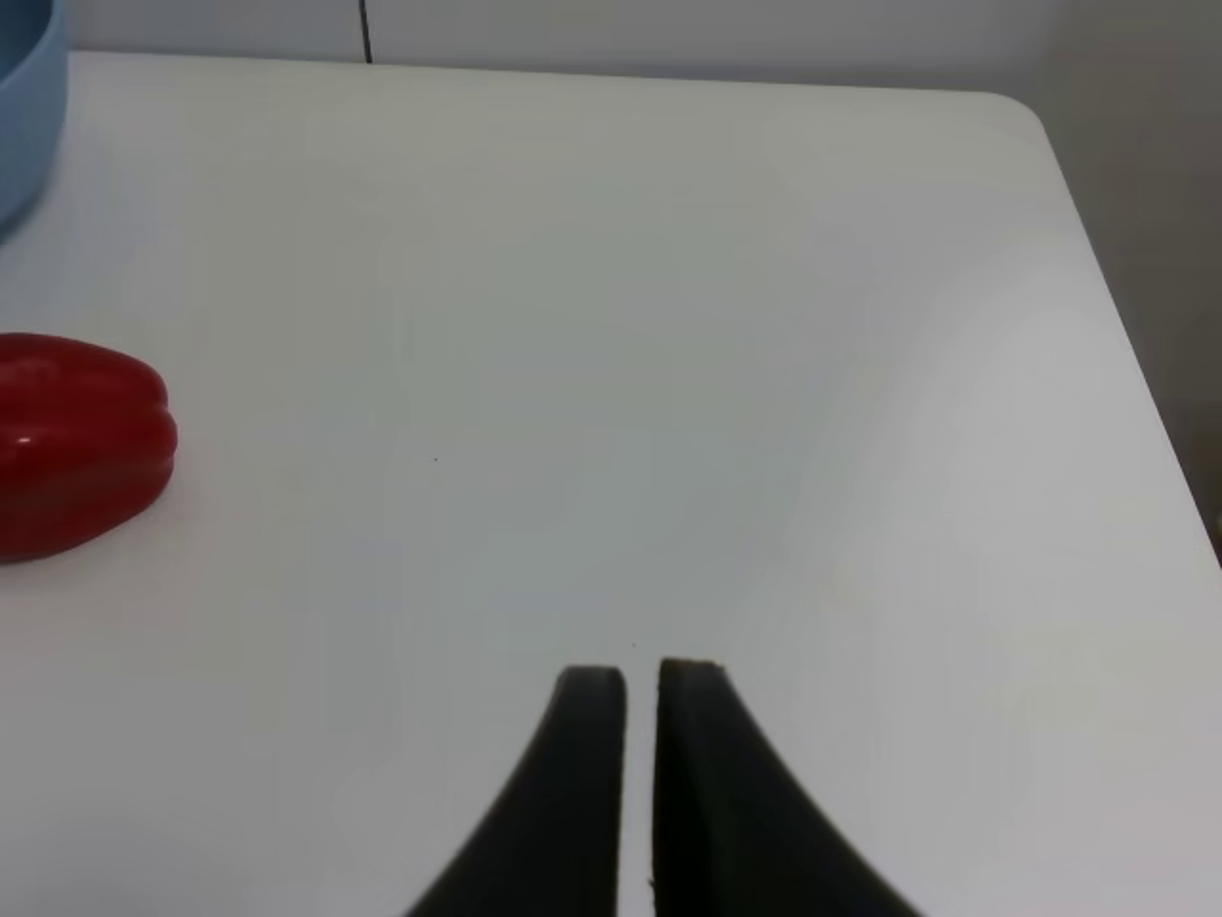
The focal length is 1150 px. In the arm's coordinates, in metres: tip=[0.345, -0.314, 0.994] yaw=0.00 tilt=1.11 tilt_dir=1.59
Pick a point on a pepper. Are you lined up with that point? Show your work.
Pepper: pixel (86, 425)
Spot straight below the gripper: below the image
Error right in the image ≈ -0.185 m
Error up in the image ≈ 0.214 m
Image right, in the arm's axes = (cos(yaw), sin(yaw)) = (cos(0.00), sin(0.00)) = (1.000, 0.000)
Image up, in the arm's axes = (-sin(yaw), cos(yaw)) = (0.000, 1.000)
Move = error right · image right + error up · image up = -0.185 · (1.000, 0.000) + 0.214 · (0.000, 1.000) = (-0.185, 0.214) m
Goal = tip + move = (0.345, -0.314) + (-0.185, 0.214) = (0.160, -0.100) m
Length of the move = √((-0.185)² + 0.214²) = 0.283 m
Lined up (within 0.02 m)? 0.283 ≥ 0.02, so no
